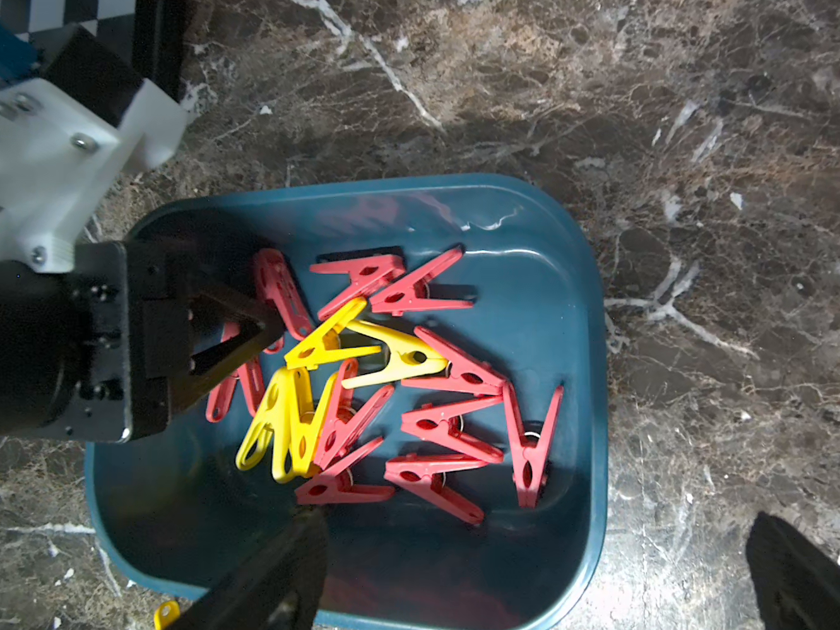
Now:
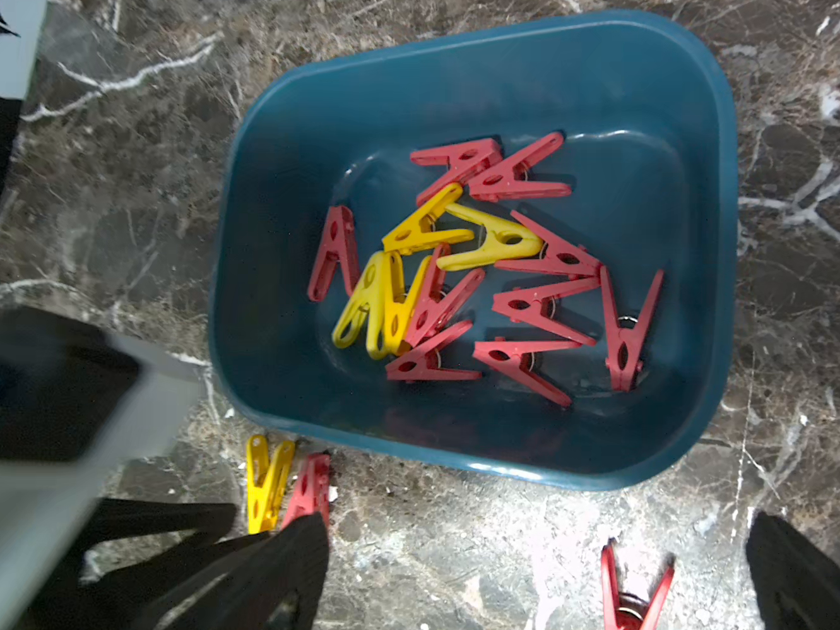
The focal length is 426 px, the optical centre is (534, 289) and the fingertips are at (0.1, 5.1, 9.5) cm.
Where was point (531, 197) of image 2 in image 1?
[435, 311]
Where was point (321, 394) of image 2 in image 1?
[226, 538]
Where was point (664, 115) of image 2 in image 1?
[548, 241]
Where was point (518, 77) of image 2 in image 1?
[407, 211]
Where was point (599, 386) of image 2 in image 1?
[510, 495]
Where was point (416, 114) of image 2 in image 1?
[311, 232]
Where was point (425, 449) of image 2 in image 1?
[337, 614]
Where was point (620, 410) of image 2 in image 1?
[529, 525]
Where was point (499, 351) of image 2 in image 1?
[410, 472]
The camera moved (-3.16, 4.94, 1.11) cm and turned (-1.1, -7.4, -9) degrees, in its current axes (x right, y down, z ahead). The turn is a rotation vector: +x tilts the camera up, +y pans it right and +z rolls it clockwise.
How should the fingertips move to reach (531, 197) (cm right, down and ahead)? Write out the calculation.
In image 1: (435, 311)
Lens distortion: small, but non-square pixels can throw off triangulation
Estimated depth ≈ 23.0 cm
Right of the camera ≈ -0.1 cm
Down from the camera ≈ -4.6 cm
From the fingertips = (right, down, depth) − fingertips = (-0.1, -4.6, 23.0) − (0.1, 5.1, 9.5) = (-0.2, -9.7, 13.5) cm
Between the fingers? no
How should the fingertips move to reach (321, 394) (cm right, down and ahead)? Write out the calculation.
In image 1: (226, 538)
Lens distortion: small, but non-square pixels can throw off triangulation
Estimated depth ≈ 22.6 cm
Right of the camera ≈ -11.3 cm
Down from the camera ≈ 5.2 cm
From the fingertips = (right, down, depth) − fingertips = (-11.3, 5.2, 22.6) − (0.1, 5.1, 9.5) = (-11.4, 0.1, 13.1) cm
Between the fingers? no
